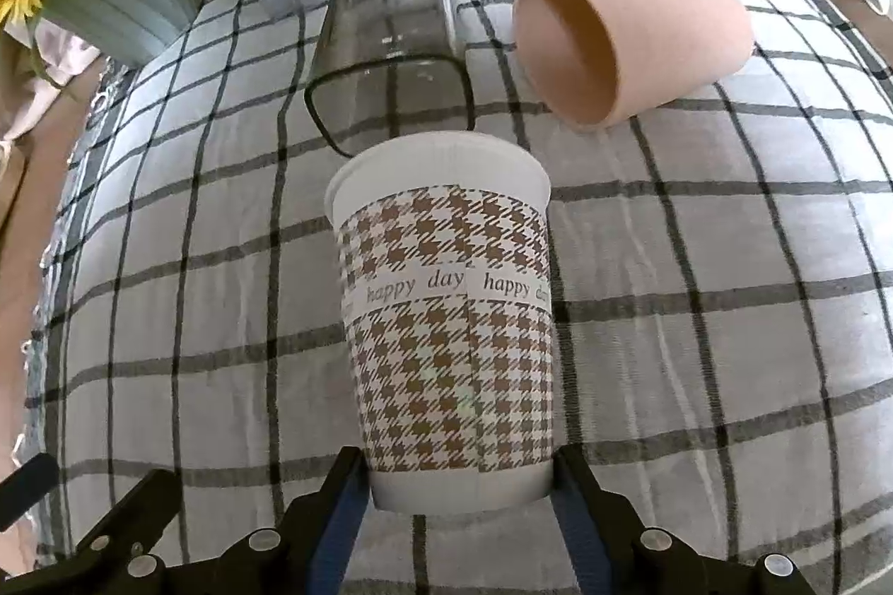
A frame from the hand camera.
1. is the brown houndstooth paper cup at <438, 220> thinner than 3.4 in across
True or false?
true
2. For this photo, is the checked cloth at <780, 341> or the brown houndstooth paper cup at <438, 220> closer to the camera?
The brown houndstooth paper cup, I think.
